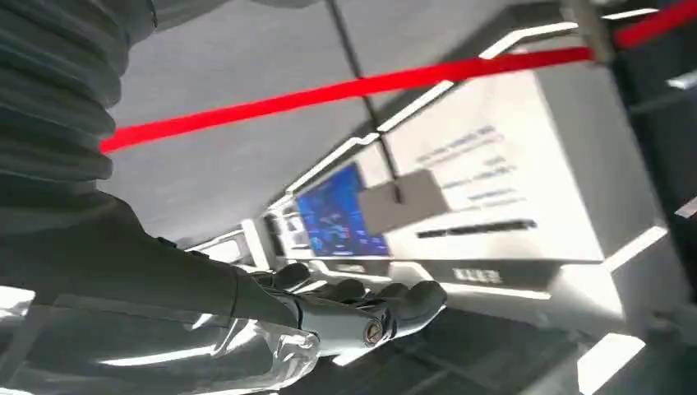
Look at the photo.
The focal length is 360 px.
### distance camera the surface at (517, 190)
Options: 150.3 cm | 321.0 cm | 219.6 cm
321.0 cm

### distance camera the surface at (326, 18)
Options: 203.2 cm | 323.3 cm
203.2 cm

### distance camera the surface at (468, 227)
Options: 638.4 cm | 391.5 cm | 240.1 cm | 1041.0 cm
391.5 cm

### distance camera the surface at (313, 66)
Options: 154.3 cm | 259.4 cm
259.4 cm

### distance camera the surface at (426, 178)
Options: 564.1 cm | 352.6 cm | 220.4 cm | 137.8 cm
137.8 cm

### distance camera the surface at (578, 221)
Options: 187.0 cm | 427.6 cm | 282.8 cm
282.8 cm

